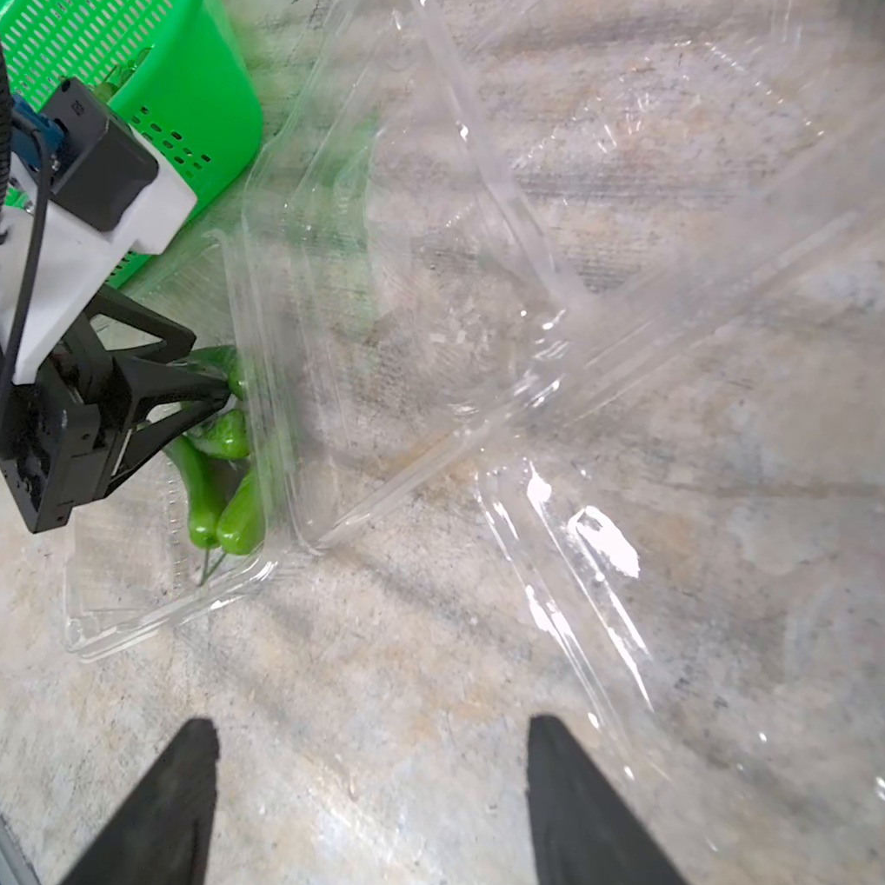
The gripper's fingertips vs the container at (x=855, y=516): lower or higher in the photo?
lower
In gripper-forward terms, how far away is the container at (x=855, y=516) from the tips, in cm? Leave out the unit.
8.3
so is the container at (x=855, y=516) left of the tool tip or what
no
